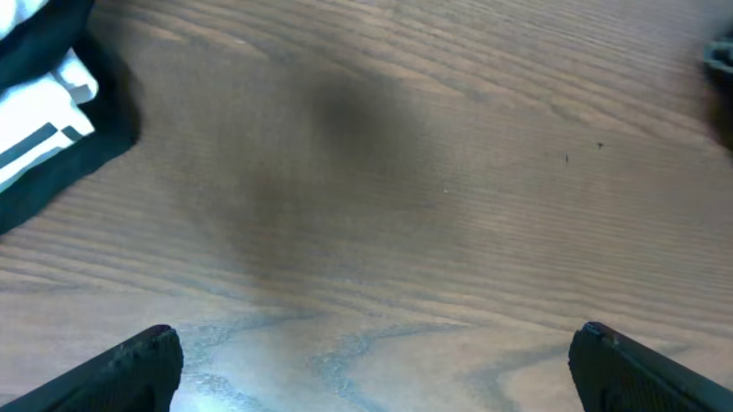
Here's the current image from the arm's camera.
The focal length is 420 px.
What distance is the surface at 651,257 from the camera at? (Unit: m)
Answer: 0.341 m.
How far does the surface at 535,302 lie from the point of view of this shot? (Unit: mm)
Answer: Roughly 313 mm from the viewpoint.
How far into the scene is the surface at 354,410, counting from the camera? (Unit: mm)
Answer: 274 mm from the camera.
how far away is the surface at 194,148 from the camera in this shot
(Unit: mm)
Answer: It's about 291 mm away.
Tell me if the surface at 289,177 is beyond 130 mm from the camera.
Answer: yes
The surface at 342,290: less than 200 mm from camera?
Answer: no
